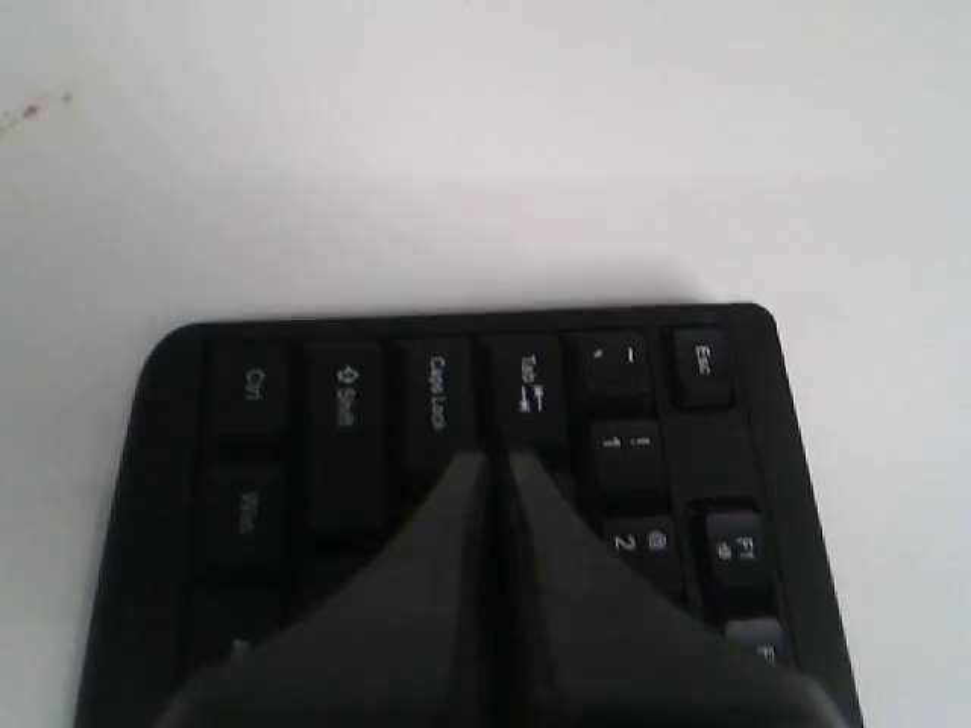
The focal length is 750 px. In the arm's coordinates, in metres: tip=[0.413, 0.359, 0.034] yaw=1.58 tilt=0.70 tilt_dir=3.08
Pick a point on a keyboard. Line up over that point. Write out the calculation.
Keyboard: pixel (289, 440)
Spot straight below the gripper: (474, 557)
Gap right in the image ≈ -0.040 m
Gap up in the image ≈ 0.021 m
Image right, in the arm's axes = (cos(yaw), sin(yaw)) = (cos(1.58), sin(1.58)) = (-0.009, 1.000)
Image up, in the arm's axes = (-sin(yaw), cos(yaw)) = (-1.000, -0.009)
Move = gap right · image right + gap up · image up = -0.040 · (-0.009, 1.000) + 0.021 · (-1.000, -0.009) = (-0.021, -0.040) m
Target = tip + move = (0.413, 0.359) + (-0.021, -0.040) = (0.392, 0.319) m
Distance to move = √((-0.021)² + (-0.040)²) = 0.045 m
Lined up to begin with (within 0.02 m)? 0.045 ≥ 0.02, so no
